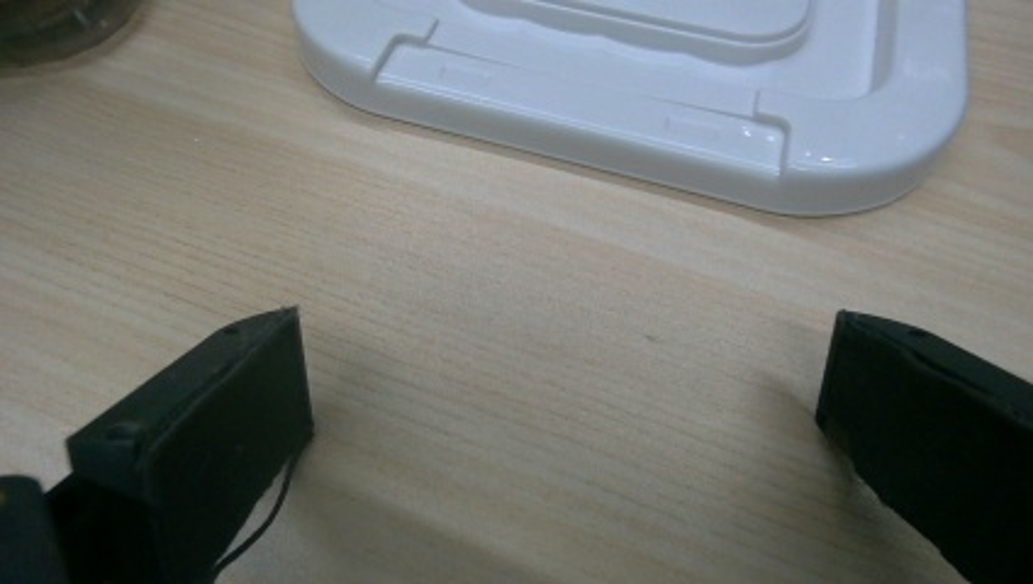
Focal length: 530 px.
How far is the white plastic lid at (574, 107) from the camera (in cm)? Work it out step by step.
Real span: about 13.7 cm
Opposite edges: (364, 107), (963, 107)
Span in pixels = 963 - 364 = 599 px
Distance = focal length * real span / span in pixels = 530 * 13.7 / 599 = 12.1 cm
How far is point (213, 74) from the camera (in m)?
0.138
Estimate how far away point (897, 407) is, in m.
0.068
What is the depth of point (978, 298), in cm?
10.7
